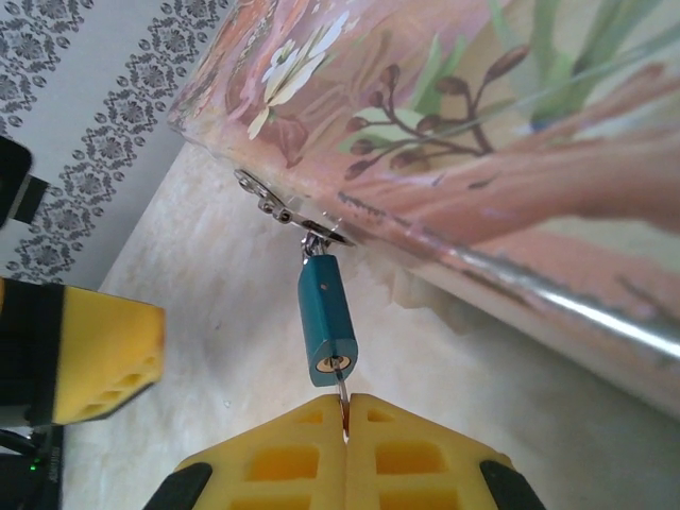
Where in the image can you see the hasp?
(282, 213)

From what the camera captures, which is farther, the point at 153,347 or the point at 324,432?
the point at 153,347

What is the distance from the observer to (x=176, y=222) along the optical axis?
42.8 centimetres

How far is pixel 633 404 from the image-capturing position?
0.09m

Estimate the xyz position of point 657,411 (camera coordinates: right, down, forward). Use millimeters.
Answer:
(68, 33, 89)

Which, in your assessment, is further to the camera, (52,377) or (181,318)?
(181,318)

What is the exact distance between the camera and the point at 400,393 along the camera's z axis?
13.9cm

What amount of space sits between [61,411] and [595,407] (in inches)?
7.44

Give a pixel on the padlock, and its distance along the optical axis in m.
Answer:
[326,324], 0.095 m

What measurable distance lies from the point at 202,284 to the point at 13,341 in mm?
136

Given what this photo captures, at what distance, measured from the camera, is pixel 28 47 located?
52.0 centimetres

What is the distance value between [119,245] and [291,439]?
25.67 inches

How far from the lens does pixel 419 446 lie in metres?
0.07

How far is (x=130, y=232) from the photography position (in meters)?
0.64

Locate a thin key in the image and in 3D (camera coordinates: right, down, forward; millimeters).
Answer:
(342,402), at (0, 29, 85)

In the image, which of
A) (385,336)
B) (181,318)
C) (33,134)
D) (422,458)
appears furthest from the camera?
(33,134)

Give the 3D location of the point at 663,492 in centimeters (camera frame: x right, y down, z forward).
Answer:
(6.5, 4.7, 8.3)

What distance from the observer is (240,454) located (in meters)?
0.07

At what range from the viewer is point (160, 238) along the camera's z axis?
446mm

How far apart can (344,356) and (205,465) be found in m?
0.04
